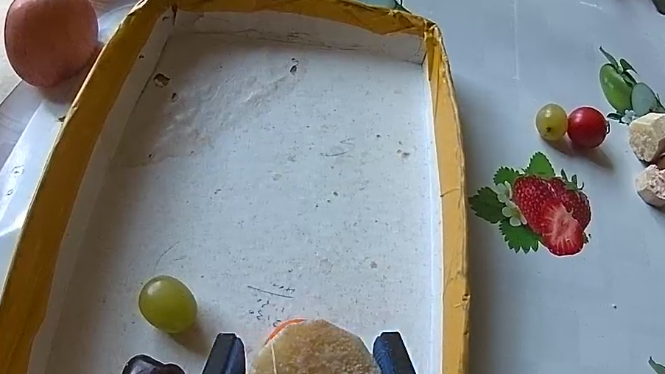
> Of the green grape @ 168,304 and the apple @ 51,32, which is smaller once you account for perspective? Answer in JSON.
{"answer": "green grape"}
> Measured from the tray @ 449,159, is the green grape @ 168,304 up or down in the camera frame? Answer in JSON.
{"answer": "down"}
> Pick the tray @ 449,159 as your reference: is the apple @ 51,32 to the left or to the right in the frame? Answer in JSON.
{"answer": "left"}
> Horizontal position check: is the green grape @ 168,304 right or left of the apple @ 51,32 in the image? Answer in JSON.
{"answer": "right"}
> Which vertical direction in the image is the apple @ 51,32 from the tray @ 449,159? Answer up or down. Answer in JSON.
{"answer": "up"}
